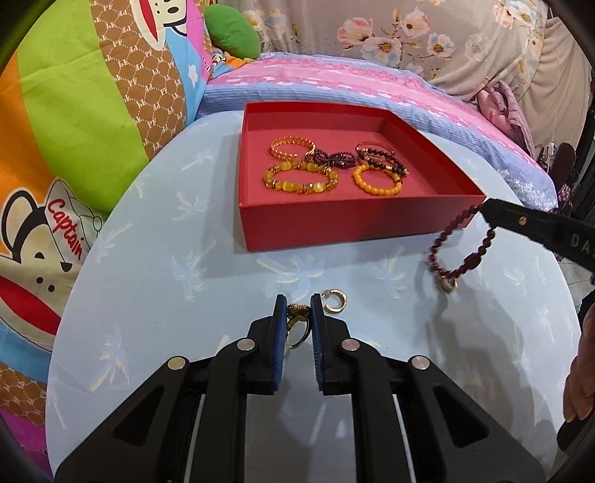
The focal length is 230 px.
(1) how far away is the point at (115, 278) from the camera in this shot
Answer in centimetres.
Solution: Its depth is about 14.9 centimetres.
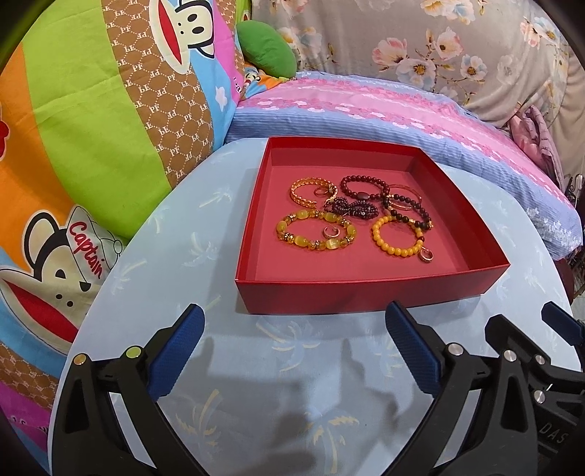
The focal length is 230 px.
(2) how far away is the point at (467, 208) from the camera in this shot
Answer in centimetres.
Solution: Its depth is about 20.0 centimetres.
